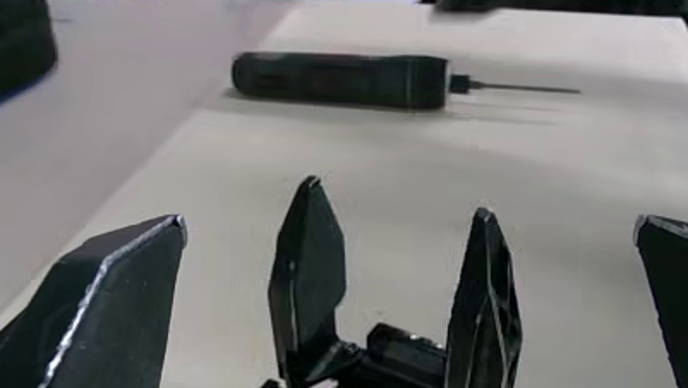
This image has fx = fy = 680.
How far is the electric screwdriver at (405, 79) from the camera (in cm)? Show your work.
Actual span: about 4.0 cm
Edges: (404, 108), (406, 55)
Span in pixels = sqrt((406 - 404)^2 + (108 - 55)^2) = 53 px
Depth = focal length * actual span / span in pixels = 680 * 4.0 / 53 = 51.3 cm
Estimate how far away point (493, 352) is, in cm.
16.9
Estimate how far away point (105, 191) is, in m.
0.447
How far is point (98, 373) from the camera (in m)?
0.071
